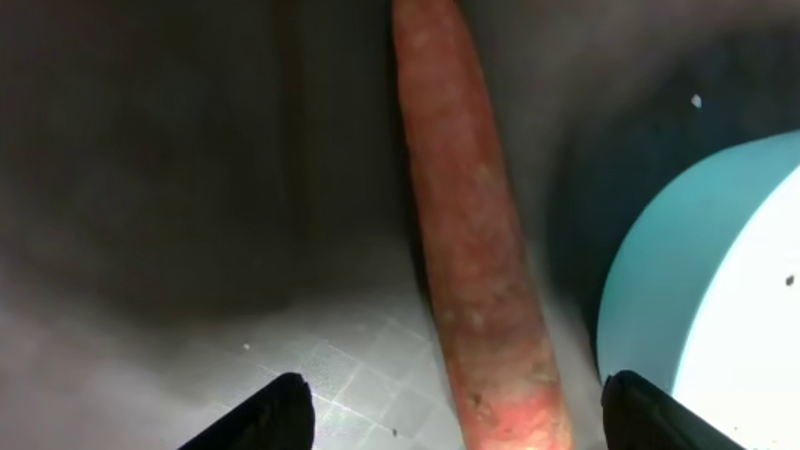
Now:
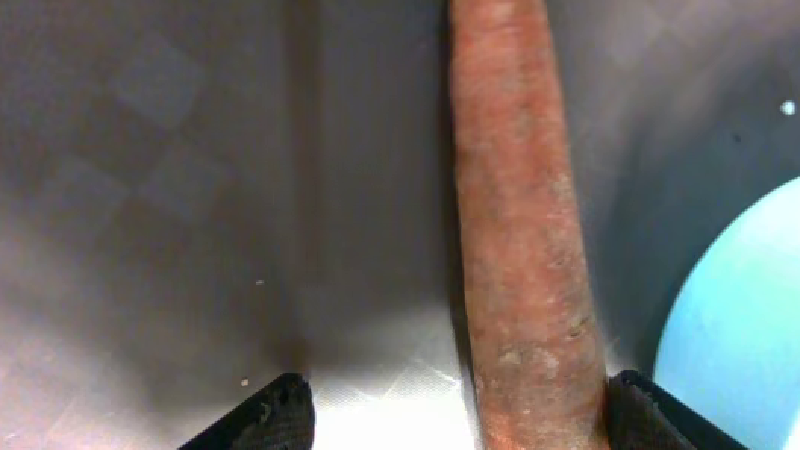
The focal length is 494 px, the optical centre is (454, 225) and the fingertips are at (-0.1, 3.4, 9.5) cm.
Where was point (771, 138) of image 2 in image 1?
[684, 125]
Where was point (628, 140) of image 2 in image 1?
[563, 134]
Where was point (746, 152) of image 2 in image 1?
[663, 138]
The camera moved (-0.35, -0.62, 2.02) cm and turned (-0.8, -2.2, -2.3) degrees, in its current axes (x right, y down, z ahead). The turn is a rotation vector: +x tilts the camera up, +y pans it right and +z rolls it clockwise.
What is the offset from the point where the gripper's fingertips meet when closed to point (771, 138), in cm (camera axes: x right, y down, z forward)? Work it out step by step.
Match in image 1: (684, 125)
Lens distortion: small
Without the rotation = (684, 125) rotated by (0.8, 2.2, 2.3) degrees = (712, 126)
Parallax in x = 712 − 771 = -59 px
Pixels from centre = 712 − 454 = 258 px
Depth = (focal length × move right − pixels from centre × move ahead) / parallax = (494 × (-0.35) − 258 × 2.02) / (-59) = (-172.9 − 521.16) / (-59) = -694.06 / (-59) = 11.8 cm
Right of the camera = (x − centre x) × depth / focal length = (771 − 454) × 11.8 / 494 = 7.6 cm
Down from the camera = (y − centre y) × depth / focal length = (138 − 225) × 11.8 / 494 = -2.1 cm
Offset = (right, down, depth) − fingertips = (7.6, -2.1, 11.8) − (-0.1, 3.4, 9.5) = (7.7, -5.5, 2.3) cm
Between the fingers? no
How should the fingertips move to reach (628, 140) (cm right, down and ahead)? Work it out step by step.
Match in image 1: (563, 134)
Lens distortion: small
Without the rotation = (563, 134) rotated by (0.8, 2.2, 2.3) degrees = (587, 131)
Parallax in x = 587 − 628 = -41 px
Pixels from centre = 587 − 454 = 133 px
Depth = (focal length × move right − pixels from centre × move ahead) / parallax = (494 × (-0.35) − 133 × 2.02) / (-41) = (-172.9 − 268.66) / (-41) = -441.56 / (-41) = 10.8 cm
Right of the camera = (x − centre x) × depth / focal length = (628 − 454) × 10.8 / 494 = 3.8 cm
Down from the camera = (y − centre y) × depth / focal length = (140 − 225) × 10.8 / 494 = -1.9 cm
Offset = (right, down, depth) − fingertips = (3.8, -1.9, 10.8) − (-0.1, 3.4, 9.5) = (3.9, -5.3, 1.3) cm
Between the fingers? no
